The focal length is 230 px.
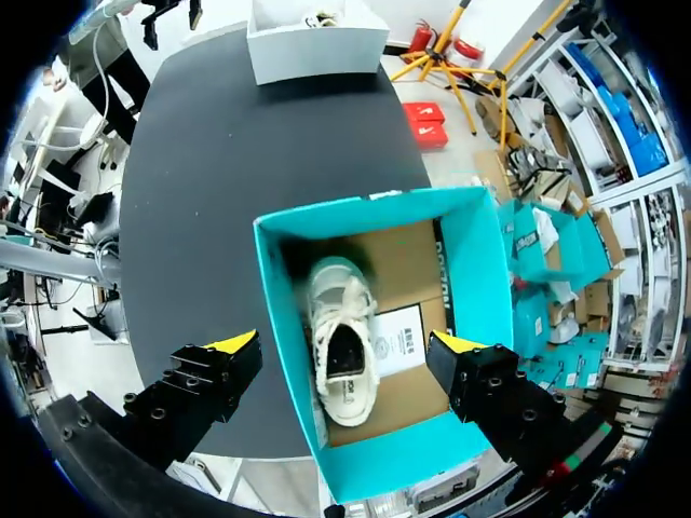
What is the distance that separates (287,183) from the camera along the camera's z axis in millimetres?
372

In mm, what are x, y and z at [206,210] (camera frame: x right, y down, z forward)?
(-251, -81, 348)

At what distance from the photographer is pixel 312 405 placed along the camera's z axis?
0.251 meters

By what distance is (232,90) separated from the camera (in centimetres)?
37.7

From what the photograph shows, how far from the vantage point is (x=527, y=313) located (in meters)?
1.019

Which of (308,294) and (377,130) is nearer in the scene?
(308,294)

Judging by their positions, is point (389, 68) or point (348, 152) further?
point (389, 68)

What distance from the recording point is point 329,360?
0.892 feet

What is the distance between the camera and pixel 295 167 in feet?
1.237

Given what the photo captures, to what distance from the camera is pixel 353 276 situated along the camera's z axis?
309 millimetres

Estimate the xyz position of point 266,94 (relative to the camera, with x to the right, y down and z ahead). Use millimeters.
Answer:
(-178, -356, 386)

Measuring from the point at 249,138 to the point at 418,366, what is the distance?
532 millimetres

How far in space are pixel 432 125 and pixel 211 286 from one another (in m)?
1.495

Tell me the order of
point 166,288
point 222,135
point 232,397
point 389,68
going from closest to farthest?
point 232,397, point 166,288, point 222,135, point 389,68

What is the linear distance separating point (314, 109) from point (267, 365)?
0.492 m

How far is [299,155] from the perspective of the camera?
14.98 inches

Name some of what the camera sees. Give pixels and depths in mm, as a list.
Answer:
- shoe (329, 298): 304 mm

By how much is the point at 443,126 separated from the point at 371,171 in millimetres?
1370
